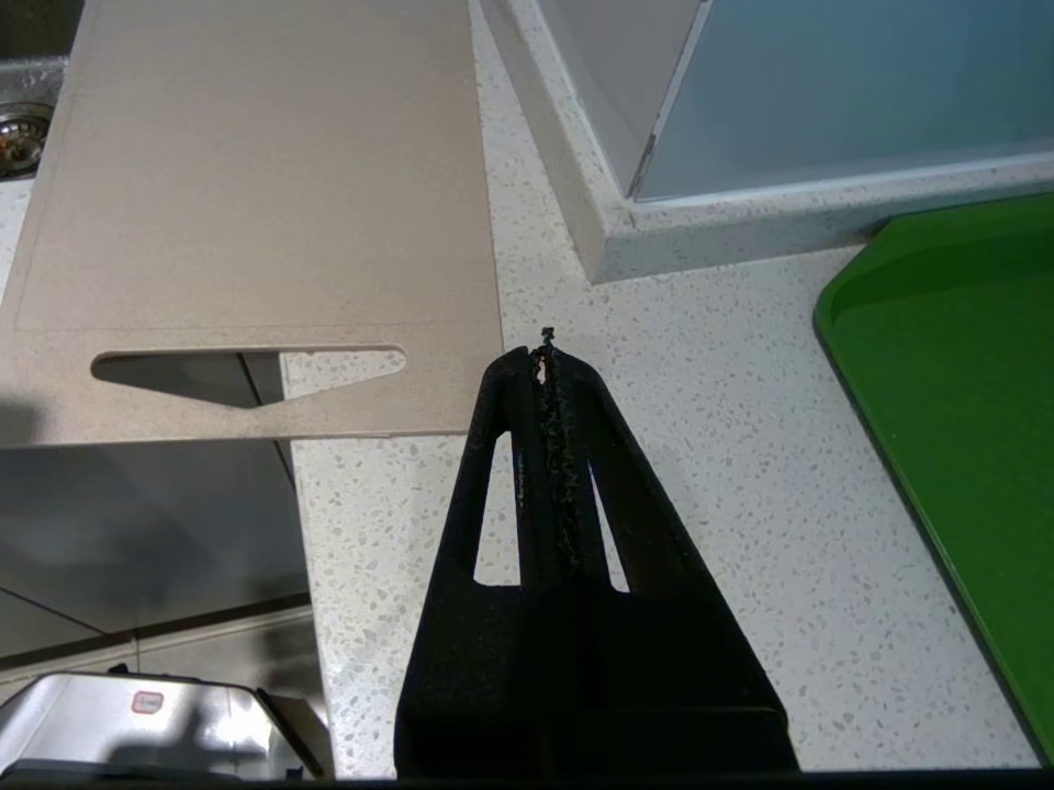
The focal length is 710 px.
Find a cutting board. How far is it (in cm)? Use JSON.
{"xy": [261, 209], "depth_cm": 39.1}
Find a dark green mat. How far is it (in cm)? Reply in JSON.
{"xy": [1030, 439], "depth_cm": 35.1}
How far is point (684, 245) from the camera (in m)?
0.38
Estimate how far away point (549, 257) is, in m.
0.39
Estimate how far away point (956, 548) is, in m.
0.32
